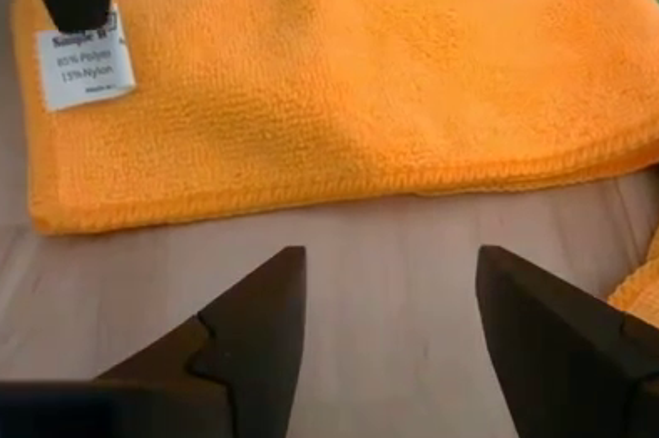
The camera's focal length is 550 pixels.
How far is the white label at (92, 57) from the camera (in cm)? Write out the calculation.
Actual size ≈ 2.3 cm
Opposite edges: (38, 70), (128, 50)
Apparent size = √((128 - 38)² + (70 - 50)²) = 92 px
Distance from the camera = focal length · actual size / apparent size = 550 · 2.3 / 92 = 13.8 cm
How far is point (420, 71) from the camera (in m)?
0.160
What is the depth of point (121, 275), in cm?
12.8
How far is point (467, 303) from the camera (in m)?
0.138
